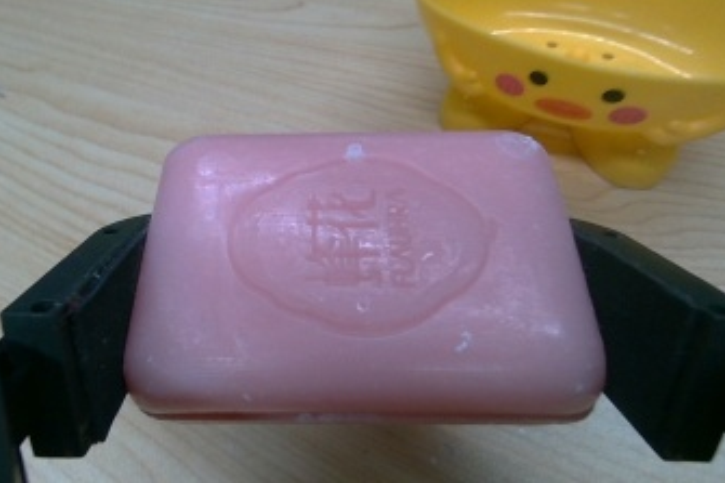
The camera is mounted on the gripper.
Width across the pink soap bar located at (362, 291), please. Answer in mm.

48 millimetres

